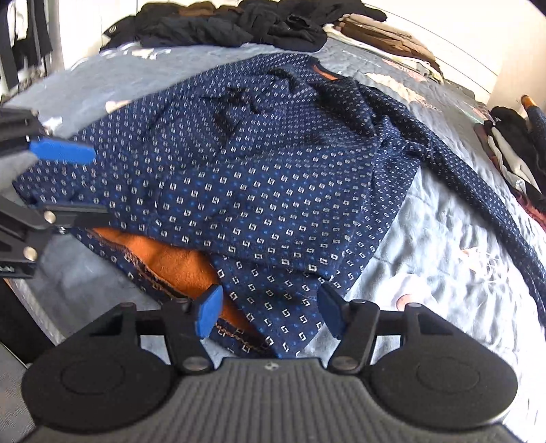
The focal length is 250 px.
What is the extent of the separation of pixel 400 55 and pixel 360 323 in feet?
4.929

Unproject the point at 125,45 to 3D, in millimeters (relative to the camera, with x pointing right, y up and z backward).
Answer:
(-486, 621, -581)

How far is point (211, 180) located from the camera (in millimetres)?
194

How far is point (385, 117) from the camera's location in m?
0.364

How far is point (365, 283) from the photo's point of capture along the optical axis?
0.683 ft

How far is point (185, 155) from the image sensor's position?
0.838ft

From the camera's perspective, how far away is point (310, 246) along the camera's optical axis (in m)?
0.190

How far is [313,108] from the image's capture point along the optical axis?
38.1cm

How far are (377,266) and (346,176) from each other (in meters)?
0.100

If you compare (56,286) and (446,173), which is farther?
(446,173)

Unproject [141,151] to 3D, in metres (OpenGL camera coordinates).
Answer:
(-0.138, 0.085, -0.241)

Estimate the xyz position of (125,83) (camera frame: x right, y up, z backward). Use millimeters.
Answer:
(-282, 284, -376)

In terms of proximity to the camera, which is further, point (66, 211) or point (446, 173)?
point (446, 173)

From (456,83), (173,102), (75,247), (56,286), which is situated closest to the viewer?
(56,286)

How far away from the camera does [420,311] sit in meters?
0.081

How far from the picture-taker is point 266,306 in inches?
6.22

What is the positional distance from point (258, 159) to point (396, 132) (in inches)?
10.80

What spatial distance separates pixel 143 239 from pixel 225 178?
81 mm

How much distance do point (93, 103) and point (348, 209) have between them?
17.39 inches

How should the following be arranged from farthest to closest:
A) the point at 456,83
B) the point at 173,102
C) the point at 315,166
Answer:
the point at 456,83 > the point at 173,102 > the point at 315,166

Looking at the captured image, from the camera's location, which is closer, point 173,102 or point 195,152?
point 195,152

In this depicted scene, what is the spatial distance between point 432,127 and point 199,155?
1.814ft

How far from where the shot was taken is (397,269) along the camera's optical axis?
0.733 ft
